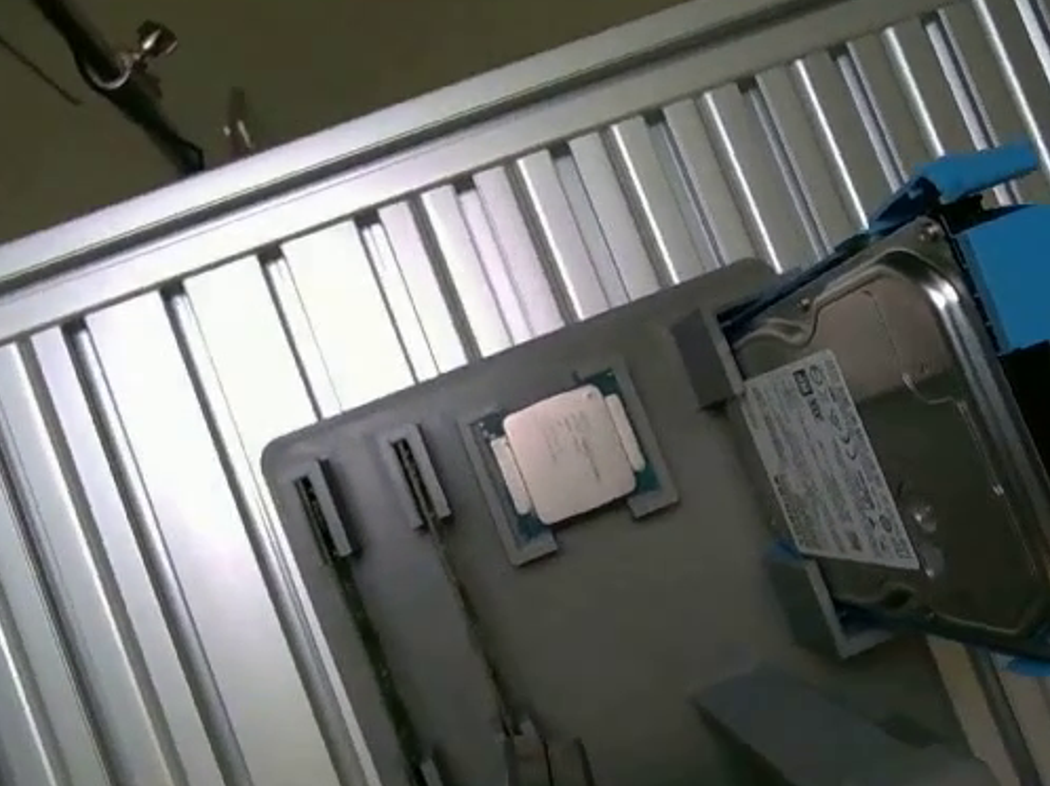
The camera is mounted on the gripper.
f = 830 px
In image pixels, stepping by dx = x of the silver hard drive minus x of the processor chip @ (576, 470) moves you which way, left or right?
=> right
Which way, right or left, would the silver hard drive travel in the picture if someone kicked it straight away from the processor chip @ (576, 470)?
=> right
